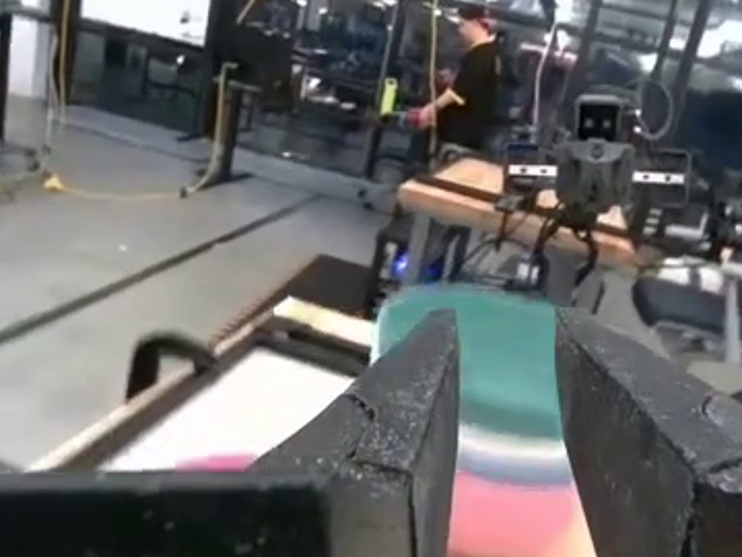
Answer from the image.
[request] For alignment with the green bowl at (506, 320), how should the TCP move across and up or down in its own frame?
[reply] 2.5cm to the right, 13.7cm down.
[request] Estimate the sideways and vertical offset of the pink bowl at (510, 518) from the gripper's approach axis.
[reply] 2.3cm to the right, 21.0cm down.
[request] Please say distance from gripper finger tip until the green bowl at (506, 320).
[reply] Around 29.8cm.
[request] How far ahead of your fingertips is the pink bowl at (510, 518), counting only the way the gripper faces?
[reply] Around 18.1cm.
